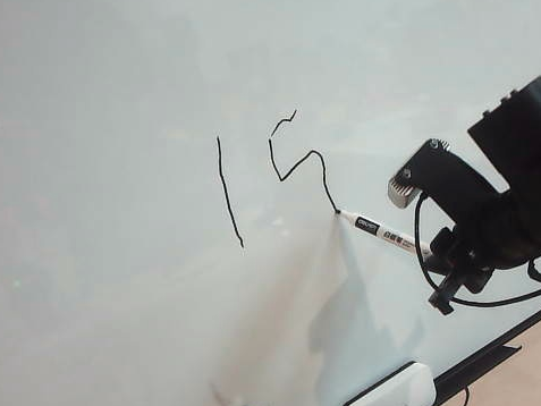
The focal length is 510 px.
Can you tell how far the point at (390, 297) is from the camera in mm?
636 mm
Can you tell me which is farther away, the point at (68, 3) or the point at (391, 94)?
the point at (391, 94)
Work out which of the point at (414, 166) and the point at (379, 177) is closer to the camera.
the point at (414, 166)
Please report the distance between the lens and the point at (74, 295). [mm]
484 mm
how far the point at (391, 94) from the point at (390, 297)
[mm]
249 mm
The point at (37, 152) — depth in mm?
458 mm
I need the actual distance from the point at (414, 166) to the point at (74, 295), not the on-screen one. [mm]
329 mm
